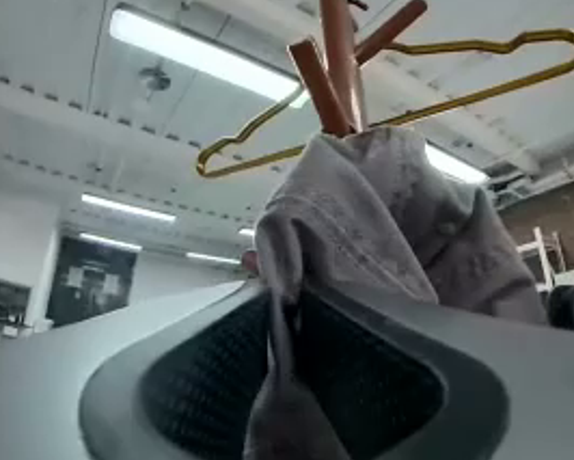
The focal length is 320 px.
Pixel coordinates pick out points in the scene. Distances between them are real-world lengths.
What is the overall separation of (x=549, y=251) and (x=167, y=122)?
14.604 feet

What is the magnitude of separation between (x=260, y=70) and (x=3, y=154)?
4352 mm

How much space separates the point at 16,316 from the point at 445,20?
257.53 inches

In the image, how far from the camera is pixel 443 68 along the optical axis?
2.024 m

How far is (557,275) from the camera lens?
9.736 feet

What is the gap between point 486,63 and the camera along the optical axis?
6.366 feet

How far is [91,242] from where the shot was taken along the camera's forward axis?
493.8 cm

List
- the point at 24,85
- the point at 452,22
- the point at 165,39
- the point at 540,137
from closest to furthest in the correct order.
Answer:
1. the point at 165,39
2. the point at 452,22
3. the point at 24,85
4. the point at 540,137

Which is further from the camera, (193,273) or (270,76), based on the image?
(193,273)

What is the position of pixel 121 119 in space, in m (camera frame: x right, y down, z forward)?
(-1.608, -0.976, 2.825)

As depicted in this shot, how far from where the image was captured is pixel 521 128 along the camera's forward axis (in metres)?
2.773

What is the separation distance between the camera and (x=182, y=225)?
4818 mm

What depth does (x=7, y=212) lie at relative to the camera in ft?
13.955

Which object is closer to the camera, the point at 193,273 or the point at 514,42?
the point at 514,42

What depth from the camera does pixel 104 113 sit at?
2723mm

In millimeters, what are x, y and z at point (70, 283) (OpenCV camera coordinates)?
(-3313, 1015, 4761)

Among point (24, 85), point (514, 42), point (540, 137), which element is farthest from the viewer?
point (540, 137)

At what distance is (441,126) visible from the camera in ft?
9.076

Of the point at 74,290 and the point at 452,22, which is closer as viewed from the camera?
the point at 452,22

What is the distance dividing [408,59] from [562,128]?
2199 mm

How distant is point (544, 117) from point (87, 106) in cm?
441.1

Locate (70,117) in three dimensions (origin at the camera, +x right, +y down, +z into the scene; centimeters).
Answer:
(-206.6, -93.0, 262.9)

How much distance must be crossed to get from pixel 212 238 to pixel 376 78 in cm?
386.3
